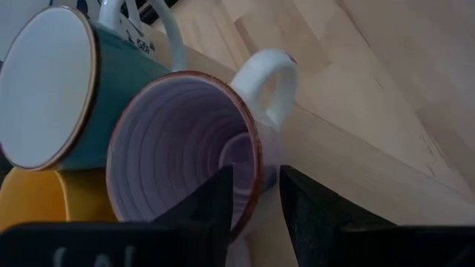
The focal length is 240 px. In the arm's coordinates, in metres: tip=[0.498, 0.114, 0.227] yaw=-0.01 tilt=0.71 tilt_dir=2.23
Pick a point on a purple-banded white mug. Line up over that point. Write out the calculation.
Purple-banded white mug: pixel (200, 106)
Where the gripper would land: (331, 180)
Error right in the picture ≈ -0.034 m
Error up in the picture ≈ 0.039 m
Picture right, in the arm's axes = (cos(yaw), sin(yaw)) = (cos(-0.01), sin(-0.01)) = (1.000, -0.010)
Picture up, in the arm's axes = (-sin(yaw), cos(yaw)) = (0.010, 1.000)
Move = error right · picture right + error up · picture up = -0.034 · (1.000, -0.010) + 0.039 · (0.010, 1.000) = (-0.034, 0.039) m
Goal = tip + move = (0.498, 0.114) + (-0.034, 0.039) = (0.464, 0.153) m
Length of the move = √((-0.034)² + 0.039²) = 0.052 m
Lined up to begin with (within 0.02 m)? 0.052 ≥ 0.02, so no
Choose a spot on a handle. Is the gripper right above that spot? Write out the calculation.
Handle: pixel (269, 61)
Where the gripper would land: (331, 180)
Error right in the picture ≈ 0.008 m, ignoring height (the point only appears left of the landing spot because of the viewpoint)
Error up in the picture ≈ 0.052 m
Picture right, in the arm's axes = (cos(yaw), sin(yaw)) = (cos(-0.01), sin(-0.01)) = (1.000, -0.010)
Picture up, in the arm's axes = (-sin(yaw), cos(yaw)) = (0.010, 1.000)
Move = error right · picture right + error up · picture up = 0.008 · (1.000, -0.010) + 0.052 · (0.010, 1.000) = (0.009, 0.052) m
Goal = tip + move = (0.498, 0.114) + (0.009, 0.052) = (0.507, 0.166) m
Length of the move = √(0.009² + 0.052²) = 0.053 m
Lined up (within 0.02 m)? 0.053 ≥ 0.02, so no
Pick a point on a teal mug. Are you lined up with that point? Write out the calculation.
Teal mug: pixel (76, 71)
Where the gripper would land: (331, 180)
Error right in the picture ≈ -0.082 m
Error up in the picture ≈ 0.053 m
Picture right, in the arm's axes = (cos(yaw), sin(yaw)) = (cos(-0.01), sin(-0.01)) = (1.000, -0.010)
Picture up, in the arm's axes = (-sin(yaw), cos(yaw)) = (0.010, 1.000)
Move = error right · picture right + error up · picture up = -0.082 · (1.000, -0.010) + 0.053 · (0.010, 1.000) = (-0.081, 0.054) m
Goal = tip + move = (0.498, 0.114) + (-0.081, 0.054) = (0.417, 0.168) m
Length of the move = √((-0.081)² + 0.054²) = 0.097 m
Lined up (within 0.02 m)? 0.097 ≥ 0.02, so no
